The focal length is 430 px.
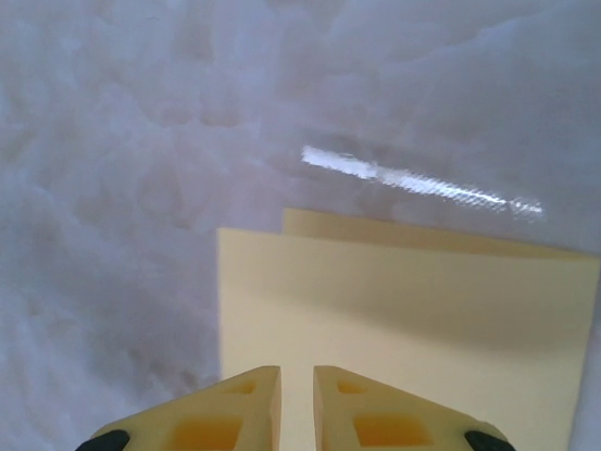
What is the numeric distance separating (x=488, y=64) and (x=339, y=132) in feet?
0.153

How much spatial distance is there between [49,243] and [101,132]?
80 millimetres

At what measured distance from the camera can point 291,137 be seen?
0.483 ft

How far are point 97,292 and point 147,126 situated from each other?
9.3 cm

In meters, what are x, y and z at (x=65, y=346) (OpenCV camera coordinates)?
(-0.133, 0.069, 0.240)

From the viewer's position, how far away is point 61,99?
0.216m

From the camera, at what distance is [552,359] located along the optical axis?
0.371 feet

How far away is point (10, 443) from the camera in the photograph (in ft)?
0.953

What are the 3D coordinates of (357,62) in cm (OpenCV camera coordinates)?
(1.7, -5.1, 13.2)

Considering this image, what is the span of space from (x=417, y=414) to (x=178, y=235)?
13.6cm

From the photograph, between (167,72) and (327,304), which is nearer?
(327,304)

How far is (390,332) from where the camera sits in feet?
0.447

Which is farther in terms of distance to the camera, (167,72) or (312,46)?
(167,72)

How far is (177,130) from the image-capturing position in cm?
17.5

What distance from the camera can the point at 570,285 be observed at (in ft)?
0.358

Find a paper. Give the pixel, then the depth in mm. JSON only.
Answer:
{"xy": [296, 376], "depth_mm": 158}

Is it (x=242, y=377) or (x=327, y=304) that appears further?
(x=327, y=304)

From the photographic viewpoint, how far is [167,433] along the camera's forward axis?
6.4 cm
